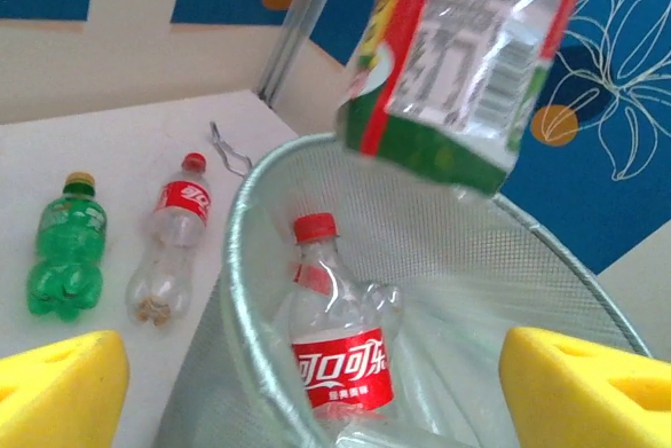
Sorting objects by depth in ascending order, with depth measured from the camera, which comes last, the held btl seen at [476, 37] or the green btl seen at [66, 256]?
A: the held btl B: the green btl
B
Plotting raw top-origin pixel (x, y) centers on a standard y-up chart, which point sits nearer the chart's top, the held btl seen at [476, 37] or the green btl seen at [66, 256]?
A: the held btl B: the green btl
B
With fake shallow focus locked on the nearest part of the scene, which of the red-label btl seen at [173, 243] or the red-cap btl seen at [333, 333] would look crisper?
A: the red-label btl B: the red-cap btl
B
Suppose the red-label btl seen at [173, 243] and the red-cap btl seen at [333, 333] switched positions. On which side of the red-label btl seen at [173, 243] would the red-cap btl seen at [333, 333] then be, right or left?
A: right B: left
B
Scanning the image right to left, which of the red-label btl seen at [173, 243] or the red-cap btl seen at [333, 333] would the arm reach last?
A: the red-label btl B: the red-cap btl
A
A robot ignoring depth compares the image sizes of the held btl seen at [476, 37] and the green btl seen at [66, 256]. Would it overestimate or underestimate the true size of the held btl seen at [476, 37] relative to the green btl seen at [66, 256]?
A: overestimate B: underestimate
A
